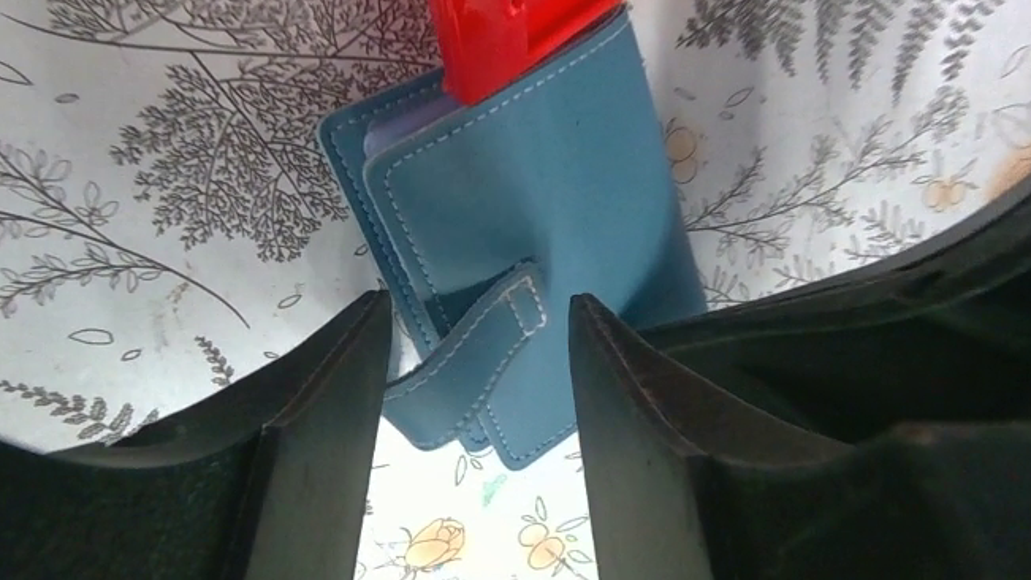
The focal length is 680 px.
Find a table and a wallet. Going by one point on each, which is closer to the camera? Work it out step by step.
Table: at (38, 22), depth ~ 13.2 cm
Wallet: at (561, 197), depth ~ 15.6 cm
Depths: 13.2 < 15.6
Closer to the camera: table
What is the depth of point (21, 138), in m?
0.14
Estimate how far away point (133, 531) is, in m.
0.05
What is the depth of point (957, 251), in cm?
12.8
